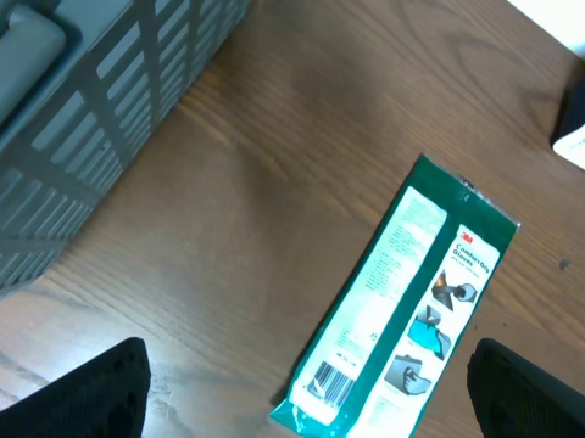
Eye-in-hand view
Annotating this image, I draw a line starting at the green package and ending at the gripper. Does it head right or left? left
Which sideways direction, right or left, would not bring the gripper nearer to the green package as the camera sees it? left
